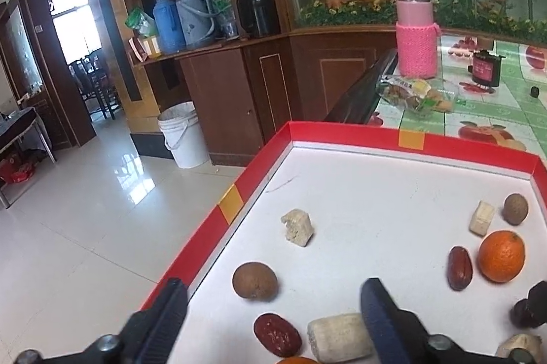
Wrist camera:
* **the red date seen at 277,335 / the brown round fruit seen at 255,281 distance:** 3.5cm.
* **sensor-to-brown round fruit seen at 255,281 distance:** 16.7cm.
* **real distance the red-rimmed tray seen at 465,152 to the pale root chunk seen at 339,337:** 21.3cm.
* **the brown round fruit seen at 255,281 width, estimated:** 2.6cm.
* **distant one of the red-rimmed tray seen at 465,152, the red date seen at 277,335:** The red-rimmed tray.
